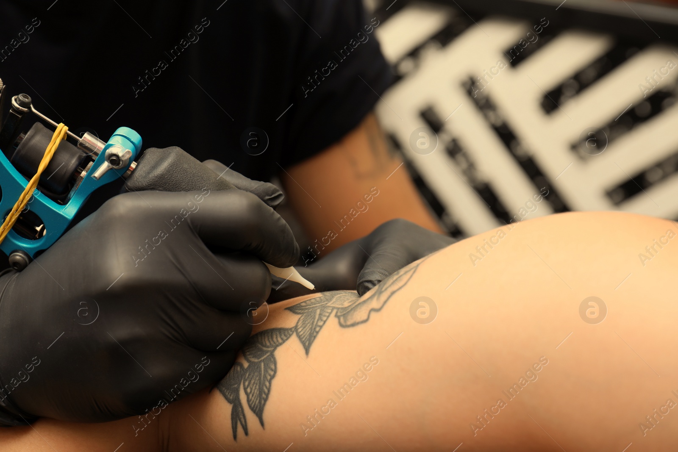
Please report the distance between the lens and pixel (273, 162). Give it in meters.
Somewhere near 0.331 m.
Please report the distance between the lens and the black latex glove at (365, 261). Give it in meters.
Somewhere near 0.278 m.
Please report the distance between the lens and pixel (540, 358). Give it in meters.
Somewhere near 0.157 m.
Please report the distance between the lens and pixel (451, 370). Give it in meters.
Somewhere near 0.166 m.
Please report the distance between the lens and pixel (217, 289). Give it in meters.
Somewhere near 0.189 m.
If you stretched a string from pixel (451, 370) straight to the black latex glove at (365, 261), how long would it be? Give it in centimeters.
roughly 11.6 cm
